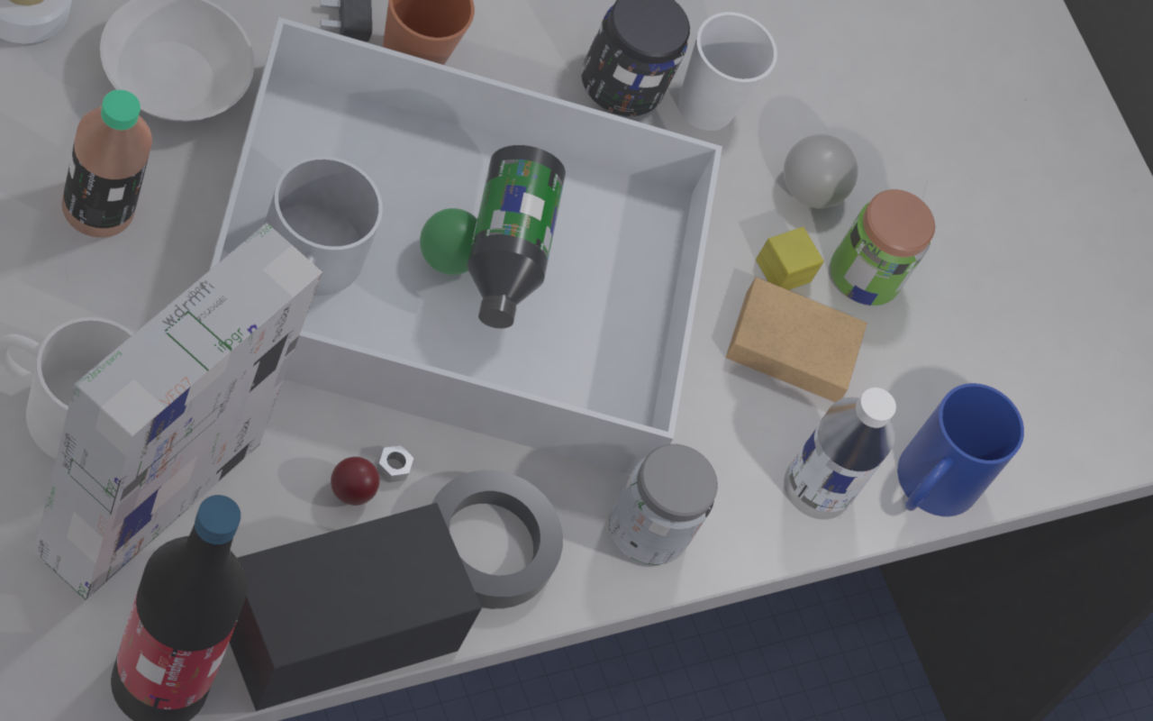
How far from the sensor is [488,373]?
2.543m

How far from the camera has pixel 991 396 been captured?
255.2cm

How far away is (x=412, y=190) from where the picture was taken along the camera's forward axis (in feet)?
8.570

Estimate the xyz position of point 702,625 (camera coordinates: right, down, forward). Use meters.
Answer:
(0.142, 0.299, 3.402)

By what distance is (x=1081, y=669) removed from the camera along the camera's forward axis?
3132 mm

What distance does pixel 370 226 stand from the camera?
2.534 m

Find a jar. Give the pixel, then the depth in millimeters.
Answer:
(663, 504), 2417 millimeters

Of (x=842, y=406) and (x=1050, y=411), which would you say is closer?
(x=842, y=406)

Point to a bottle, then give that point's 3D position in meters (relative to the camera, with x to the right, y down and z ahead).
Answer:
(514,230), at (-0.051, -0.108, 2.496)

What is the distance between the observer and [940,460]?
2.517 meters

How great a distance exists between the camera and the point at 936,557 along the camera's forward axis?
3.368 m

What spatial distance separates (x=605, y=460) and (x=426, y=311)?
200mm

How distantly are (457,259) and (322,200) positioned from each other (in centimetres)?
12.9

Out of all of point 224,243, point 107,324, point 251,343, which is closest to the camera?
point 251,343

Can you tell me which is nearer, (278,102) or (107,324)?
(107,324)

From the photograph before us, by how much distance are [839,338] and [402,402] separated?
0.398 meters

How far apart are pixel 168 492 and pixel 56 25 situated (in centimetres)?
48.6

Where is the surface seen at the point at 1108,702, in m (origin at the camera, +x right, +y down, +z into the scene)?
(0.616, 0.396, 3.489)

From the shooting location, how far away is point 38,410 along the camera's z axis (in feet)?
7.775
